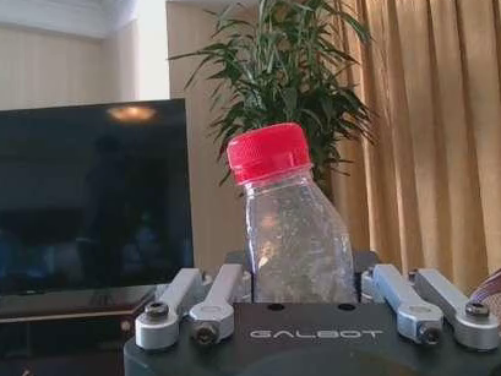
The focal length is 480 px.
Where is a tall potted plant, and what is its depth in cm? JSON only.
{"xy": [277, 63], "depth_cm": 211.5}
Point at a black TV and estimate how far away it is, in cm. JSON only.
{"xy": [63, 197], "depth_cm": 237.6}
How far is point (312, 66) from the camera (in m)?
2.212
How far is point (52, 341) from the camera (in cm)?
218.5
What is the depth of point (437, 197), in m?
2.406
